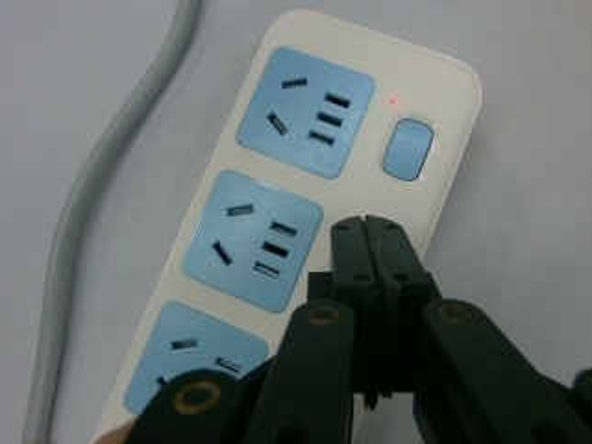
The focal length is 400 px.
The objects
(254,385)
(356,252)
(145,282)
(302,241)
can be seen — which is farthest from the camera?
(145,282)

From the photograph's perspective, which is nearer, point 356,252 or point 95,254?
point 356,252

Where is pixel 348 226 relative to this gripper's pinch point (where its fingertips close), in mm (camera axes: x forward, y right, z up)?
(-7, -6, 6)

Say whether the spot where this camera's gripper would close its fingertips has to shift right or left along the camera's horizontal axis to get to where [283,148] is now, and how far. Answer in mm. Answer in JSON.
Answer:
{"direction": "left", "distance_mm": 23}

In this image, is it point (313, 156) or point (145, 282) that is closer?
point (313, 156)

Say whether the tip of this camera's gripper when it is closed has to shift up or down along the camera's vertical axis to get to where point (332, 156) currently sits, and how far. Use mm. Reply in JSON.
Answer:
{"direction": "up", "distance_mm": 28}

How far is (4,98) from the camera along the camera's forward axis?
0.588 feet

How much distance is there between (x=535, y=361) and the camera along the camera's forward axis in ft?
0.443

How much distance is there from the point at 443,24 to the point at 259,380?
15.0cm

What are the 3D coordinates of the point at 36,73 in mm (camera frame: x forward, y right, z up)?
(178, -109, 63)

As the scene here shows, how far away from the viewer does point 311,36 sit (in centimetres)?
13.1

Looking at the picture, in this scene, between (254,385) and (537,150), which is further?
(537,150)

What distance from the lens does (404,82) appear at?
124 mm

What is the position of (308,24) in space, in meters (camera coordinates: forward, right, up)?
(0.131, 0.004, 0.064)

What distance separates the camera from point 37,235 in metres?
0.170

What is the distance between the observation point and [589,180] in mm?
139

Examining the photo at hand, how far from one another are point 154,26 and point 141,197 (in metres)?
0.072

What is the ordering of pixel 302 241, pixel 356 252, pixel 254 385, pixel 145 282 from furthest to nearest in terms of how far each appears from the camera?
1. pixel 145 282
2. pixel 302 241
3. pixel 356 252
4. pixel 254 385

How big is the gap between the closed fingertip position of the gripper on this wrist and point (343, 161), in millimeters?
30

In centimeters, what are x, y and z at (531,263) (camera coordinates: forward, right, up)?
(13.9, 8.6, -1.5)

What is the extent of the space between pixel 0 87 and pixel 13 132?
0.021 m

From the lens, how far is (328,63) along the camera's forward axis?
128 millimetres

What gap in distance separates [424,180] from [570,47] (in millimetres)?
89

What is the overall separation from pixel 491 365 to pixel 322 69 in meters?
0.103

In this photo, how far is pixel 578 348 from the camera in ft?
0.436

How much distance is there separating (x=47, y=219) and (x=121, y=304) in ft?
0.153

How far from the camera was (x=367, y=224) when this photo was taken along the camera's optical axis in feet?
0.365
